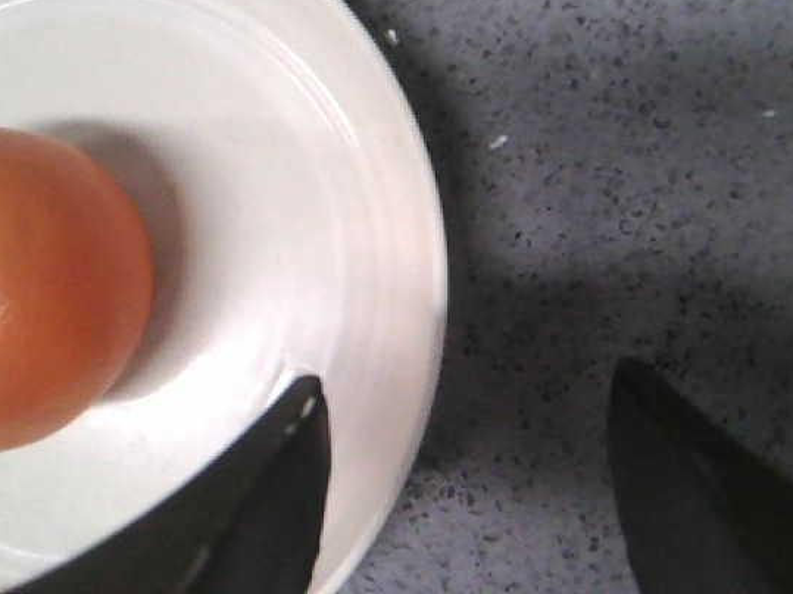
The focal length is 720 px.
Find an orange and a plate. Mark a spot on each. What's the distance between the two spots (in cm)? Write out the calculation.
Orange: at (74, 252), depth ≈ 14.8 cm
Plate: at (171, 43), depth ≈ 19.3 cm
Difference across the image ≈ 5.3 cm
Depth difference = 19.3 - 14.8 = 4.5 cm
Total distance = √(difference across the image² + depth difference²) = √(5.3² + 4.5²) = 7.0 cm
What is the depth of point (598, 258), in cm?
18.5
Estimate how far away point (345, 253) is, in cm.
18.6
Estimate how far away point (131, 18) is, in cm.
19.3
